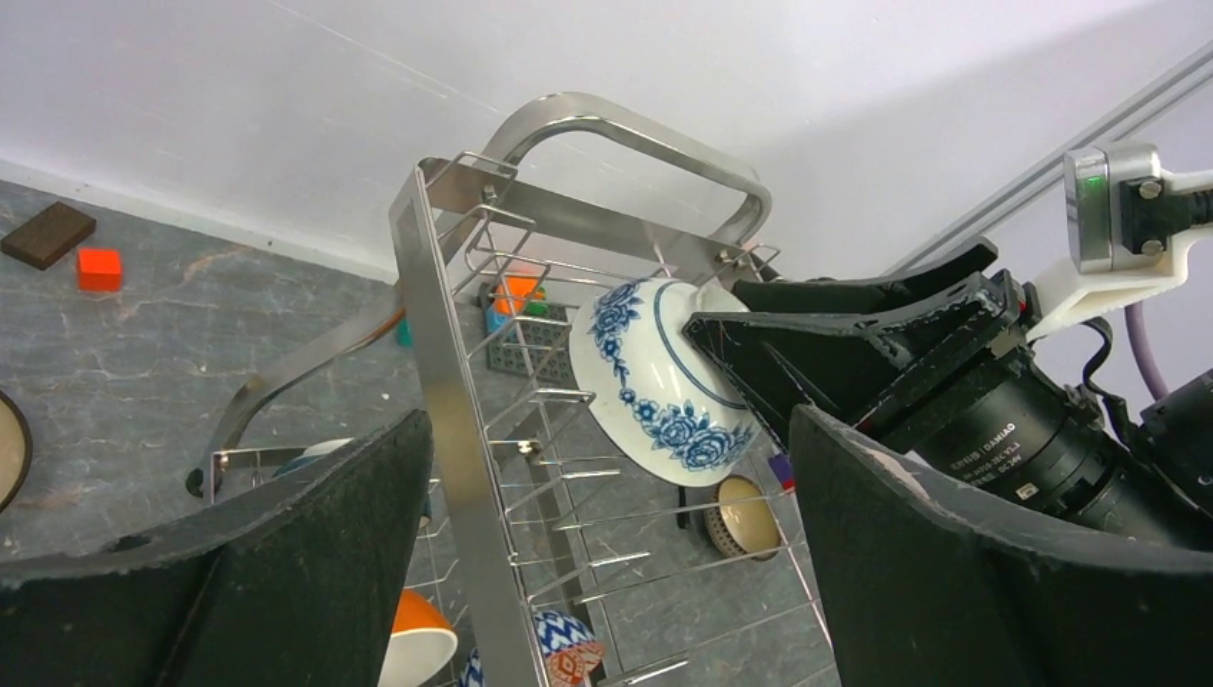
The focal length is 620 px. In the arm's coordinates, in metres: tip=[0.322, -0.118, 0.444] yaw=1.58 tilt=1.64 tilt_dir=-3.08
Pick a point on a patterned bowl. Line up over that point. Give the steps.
Patterned bowl: at (671, 414)
Going straight down, the gripper lands at: (457, 550)
Offset right in the picture ≈ 0.083 m
Offset up in the picture ≈ 0.082 m
Picture right, in the arm's axes = (cos(yaw), sin(yaw)) = (cos(1.58), sin(1.58)) = (-0.009, 1.000)
Picture up, in the arm's axes = (-sin(yaw), cos(yaw)) = (-1.000, -0.009)
Move = offset right × picture right + offset up × picture up = 0.083 × (-0.009, 1.000) + 0.082 × (-1.000, -0.009) = (-0.083, 0.082) m
New position = tip + move = (0.322, -0.118) + (-0.083, 0.082) = (0.239, -0.036) m
Length of the move = √((-0.083)² + 0.082²) = 0.117 m
Lined up before moving (within 0.02 m)? 0.117 ≥ 0.02, so no
